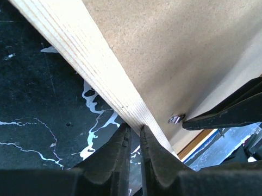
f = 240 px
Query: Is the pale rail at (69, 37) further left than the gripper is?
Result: yes
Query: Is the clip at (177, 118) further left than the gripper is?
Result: no
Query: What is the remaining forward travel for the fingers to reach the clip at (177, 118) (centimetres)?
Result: 3.5 centimetres
